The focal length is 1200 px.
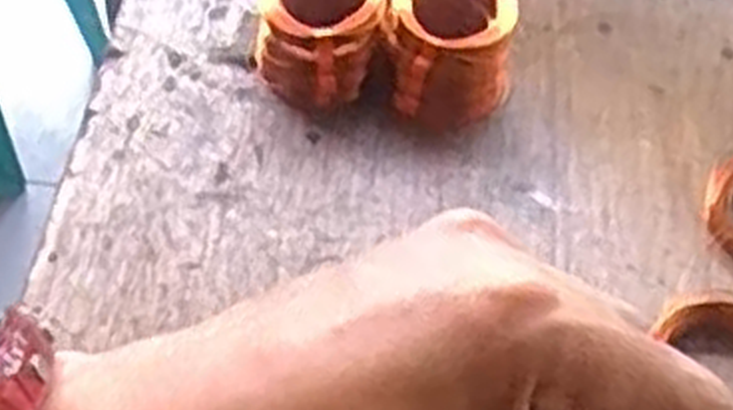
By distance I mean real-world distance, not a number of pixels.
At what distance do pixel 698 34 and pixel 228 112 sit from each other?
208 mm

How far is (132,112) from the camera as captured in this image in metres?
0.49

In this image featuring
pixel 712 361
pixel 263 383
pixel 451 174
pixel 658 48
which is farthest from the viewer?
pixel 658 48

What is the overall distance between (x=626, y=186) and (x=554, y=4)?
0.11 meters

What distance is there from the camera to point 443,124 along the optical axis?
485 mm

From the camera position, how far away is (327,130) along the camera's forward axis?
0.48m

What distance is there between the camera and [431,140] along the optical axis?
48.2 cm

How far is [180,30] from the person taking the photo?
1.686 feet

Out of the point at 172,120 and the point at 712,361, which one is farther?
the point at 172,120

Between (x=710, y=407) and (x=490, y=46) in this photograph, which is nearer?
(x=710, y=407)

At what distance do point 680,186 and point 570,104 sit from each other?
0.06m

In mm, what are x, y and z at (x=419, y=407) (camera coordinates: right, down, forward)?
(10, 39, 233)

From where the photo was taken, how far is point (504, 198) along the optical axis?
0.46m

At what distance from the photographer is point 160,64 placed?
50.1 centimetres

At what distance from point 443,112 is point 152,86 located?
0.395ft

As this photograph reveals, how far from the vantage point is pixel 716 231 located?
449 millimetres

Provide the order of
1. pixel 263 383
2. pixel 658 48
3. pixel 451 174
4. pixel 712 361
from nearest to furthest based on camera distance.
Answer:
pixel 263 383, pixel 712 361, pixel 451 174, pixel 658 48

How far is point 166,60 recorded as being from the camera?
1.650 ft

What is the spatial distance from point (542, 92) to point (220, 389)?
11.40 inches

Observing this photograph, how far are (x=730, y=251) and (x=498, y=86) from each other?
0.11 meters

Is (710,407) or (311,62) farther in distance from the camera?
(311,62)

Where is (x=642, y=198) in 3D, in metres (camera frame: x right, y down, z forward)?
(0.106, -0.003, 0.465)

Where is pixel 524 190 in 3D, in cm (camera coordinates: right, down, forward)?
(6.1, -0.6, 46.5)
